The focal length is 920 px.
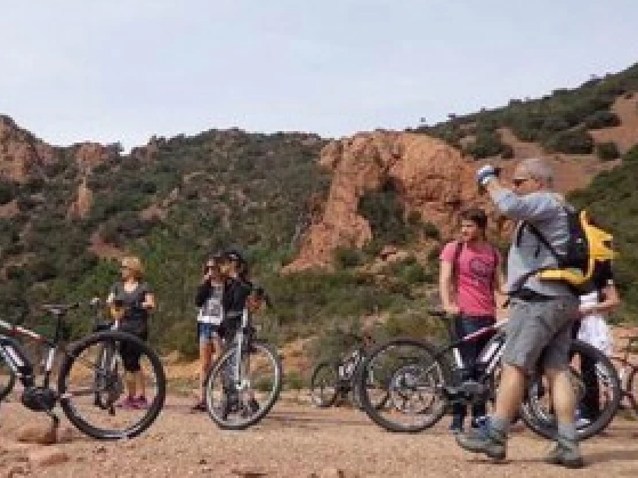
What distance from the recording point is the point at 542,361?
584 centimetres

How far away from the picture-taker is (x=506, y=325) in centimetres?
674

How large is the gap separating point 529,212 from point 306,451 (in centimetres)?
205

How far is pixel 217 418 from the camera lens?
7800 mm

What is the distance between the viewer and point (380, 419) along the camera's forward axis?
7.84m

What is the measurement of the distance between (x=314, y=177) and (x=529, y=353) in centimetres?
4463

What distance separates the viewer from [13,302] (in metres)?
40.8

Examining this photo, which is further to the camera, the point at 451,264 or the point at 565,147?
the point at 565,147

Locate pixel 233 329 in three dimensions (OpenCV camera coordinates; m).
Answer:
(-0.78, 0.82, 8.26)

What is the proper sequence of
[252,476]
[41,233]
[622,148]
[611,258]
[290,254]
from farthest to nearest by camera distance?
[41,233]
[622,148]
[290,254]
[611,258]
[252,476]

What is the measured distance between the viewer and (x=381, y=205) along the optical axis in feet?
101

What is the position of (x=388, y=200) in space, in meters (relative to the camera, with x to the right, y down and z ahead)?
(2.22, -1.27, 30.95)

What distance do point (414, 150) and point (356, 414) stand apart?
2196cm

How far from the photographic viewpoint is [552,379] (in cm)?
574

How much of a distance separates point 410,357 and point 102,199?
5088 cm

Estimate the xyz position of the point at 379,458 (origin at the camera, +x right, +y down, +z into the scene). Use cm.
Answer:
(37, 137, 582)

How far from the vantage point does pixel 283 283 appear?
28324 millimetres

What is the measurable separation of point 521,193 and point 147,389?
170 inches

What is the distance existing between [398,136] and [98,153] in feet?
148

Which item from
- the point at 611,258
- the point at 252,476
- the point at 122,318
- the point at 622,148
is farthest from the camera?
the point at 622,148

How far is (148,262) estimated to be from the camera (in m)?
43.0

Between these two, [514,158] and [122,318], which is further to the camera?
[514,158]

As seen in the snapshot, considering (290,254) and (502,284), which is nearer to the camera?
(502,284)
